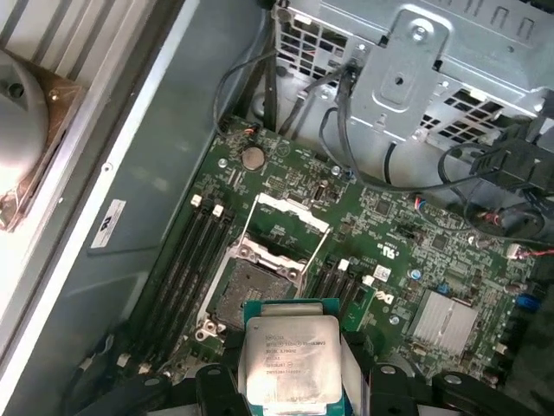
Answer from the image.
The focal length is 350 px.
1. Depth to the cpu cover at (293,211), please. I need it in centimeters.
30.5cm
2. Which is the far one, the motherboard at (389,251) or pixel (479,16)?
The motherboard at (389,251)
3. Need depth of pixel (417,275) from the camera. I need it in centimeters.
29.2cm
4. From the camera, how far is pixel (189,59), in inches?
8.0in
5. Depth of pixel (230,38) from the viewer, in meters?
0.250m
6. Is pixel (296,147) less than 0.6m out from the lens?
Yes
